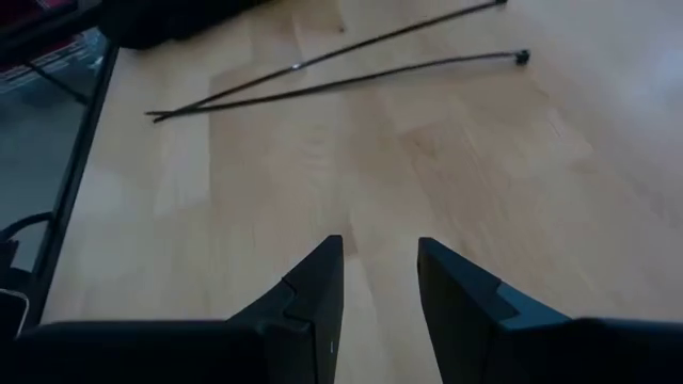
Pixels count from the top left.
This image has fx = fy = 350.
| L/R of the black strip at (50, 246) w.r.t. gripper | left |
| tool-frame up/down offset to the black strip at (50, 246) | 2.9 inches down |
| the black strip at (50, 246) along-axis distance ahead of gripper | 5.3 inches |
